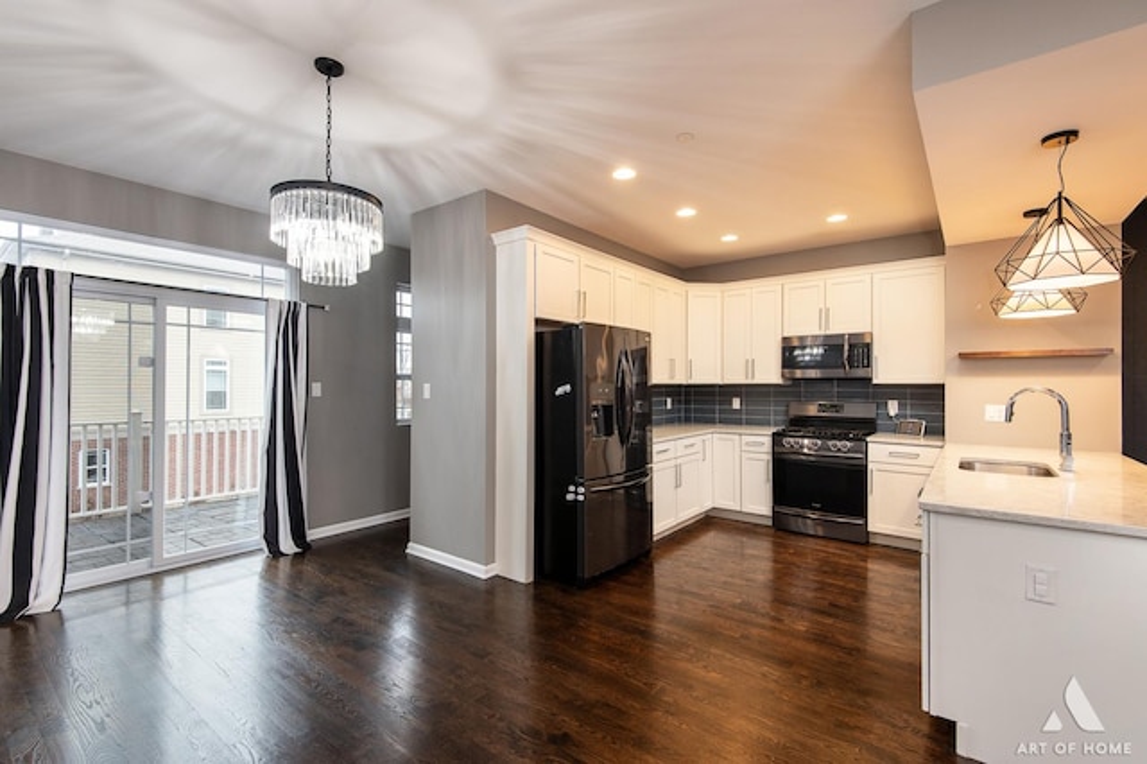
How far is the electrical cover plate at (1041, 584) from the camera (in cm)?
179.1
